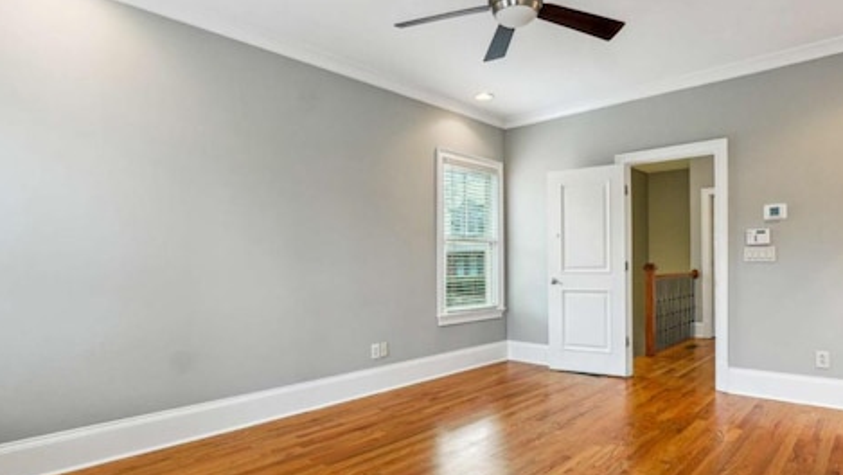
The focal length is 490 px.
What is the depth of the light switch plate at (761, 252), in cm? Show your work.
Endpoints: (742, 254), (776, 254)
Actual span ≈ 28.1 cm
Apparent span = 776 - 742 = 34 px
Distance = focal length * actual span / apparent span = 490 * 28.1 / 34 = 405.0 cm
